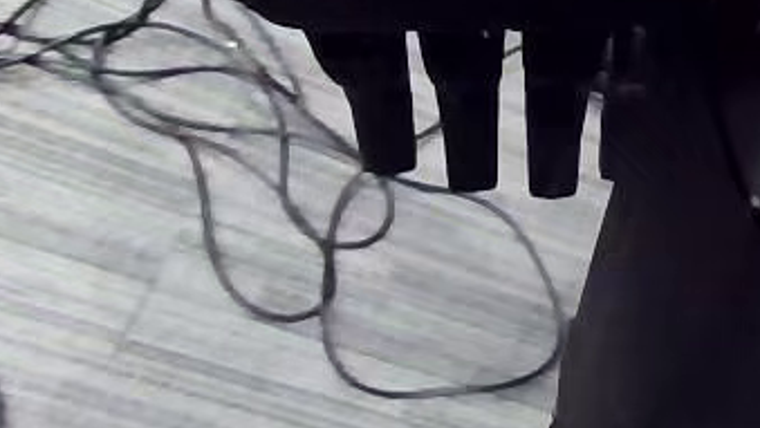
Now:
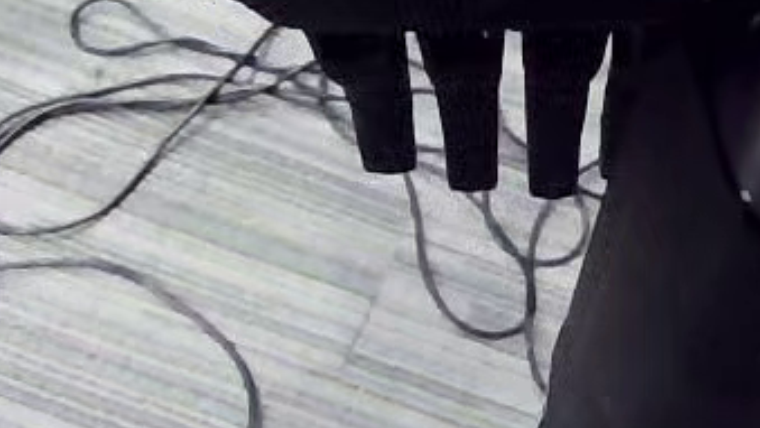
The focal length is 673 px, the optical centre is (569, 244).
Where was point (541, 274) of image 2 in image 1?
[341, 256]
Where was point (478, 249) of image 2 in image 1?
[273, 231]
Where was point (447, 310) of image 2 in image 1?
[236, 293]
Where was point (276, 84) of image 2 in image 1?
[39, 53]
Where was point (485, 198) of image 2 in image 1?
[282, 179]
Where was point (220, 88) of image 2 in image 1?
out of view
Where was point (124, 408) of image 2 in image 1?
out of view
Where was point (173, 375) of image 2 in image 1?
out of view
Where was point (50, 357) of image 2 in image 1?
out of view
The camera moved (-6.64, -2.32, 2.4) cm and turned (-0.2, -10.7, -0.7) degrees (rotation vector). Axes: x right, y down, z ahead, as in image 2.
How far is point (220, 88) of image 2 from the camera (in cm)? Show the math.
Same point in image 1: out of view, so can't triangulate
Estimated depth ≈ 67.4 cm
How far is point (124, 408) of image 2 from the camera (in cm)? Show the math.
Same point in image 1: out of view, so can't triangulate
Estimated depth ≈ 54.6 cm
